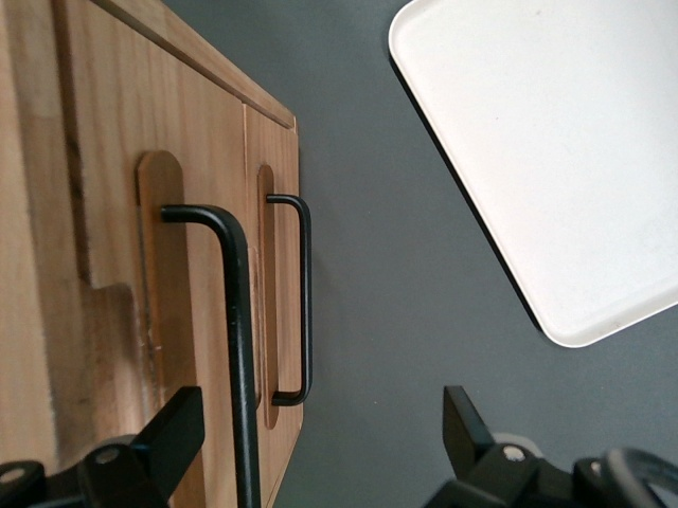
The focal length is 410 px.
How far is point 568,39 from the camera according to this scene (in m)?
0.38

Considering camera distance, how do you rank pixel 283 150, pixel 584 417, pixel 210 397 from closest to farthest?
pixel 210 397
pixel 283 150
pixel 584 417

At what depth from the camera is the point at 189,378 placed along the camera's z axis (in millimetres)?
181

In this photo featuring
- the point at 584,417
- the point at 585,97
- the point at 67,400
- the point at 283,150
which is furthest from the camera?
the point at 584,417

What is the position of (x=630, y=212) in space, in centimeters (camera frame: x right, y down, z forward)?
(28.5, -4.2, 40.2)

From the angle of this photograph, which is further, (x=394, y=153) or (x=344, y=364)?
(x=344, y=364)

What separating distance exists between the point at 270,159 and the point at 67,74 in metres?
0.21

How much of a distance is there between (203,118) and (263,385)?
198 mm

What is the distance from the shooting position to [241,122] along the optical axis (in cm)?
25.5

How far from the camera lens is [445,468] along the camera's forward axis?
47.0cm

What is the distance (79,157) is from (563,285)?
1.419ft

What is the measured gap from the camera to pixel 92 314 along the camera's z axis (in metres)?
0.13

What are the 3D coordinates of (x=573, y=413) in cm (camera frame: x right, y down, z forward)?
(25.1, 17.4, 44.2)

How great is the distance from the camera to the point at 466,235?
0.42 meters

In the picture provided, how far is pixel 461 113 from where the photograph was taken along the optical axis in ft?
1.32

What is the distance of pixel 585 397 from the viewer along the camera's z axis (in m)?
0.44

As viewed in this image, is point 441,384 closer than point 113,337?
No

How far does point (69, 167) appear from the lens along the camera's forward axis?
11.7 centimetres

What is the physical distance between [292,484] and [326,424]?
9.4cm

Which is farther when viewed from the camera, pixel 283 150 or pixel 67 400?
pixel 283 150

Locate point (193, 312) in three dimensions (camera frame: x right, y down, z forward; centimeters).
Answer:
(-6.9, 2.7, 18.7)

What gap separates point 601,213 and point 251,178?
0.34m

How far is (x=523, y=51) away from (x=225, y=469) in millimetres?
428
